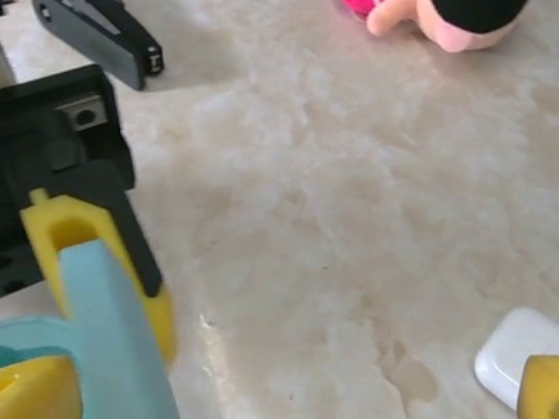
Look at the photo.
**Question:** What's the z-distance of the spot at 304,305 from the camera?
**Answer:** ~0.378 m.

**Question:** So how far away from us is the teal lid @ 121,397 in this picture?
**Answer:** ~0.100 m.

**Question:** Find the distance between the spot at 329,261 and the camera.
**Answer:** ~0.396 m.

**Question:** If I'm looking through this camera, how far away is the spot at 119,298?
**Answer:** ~0.109 m.

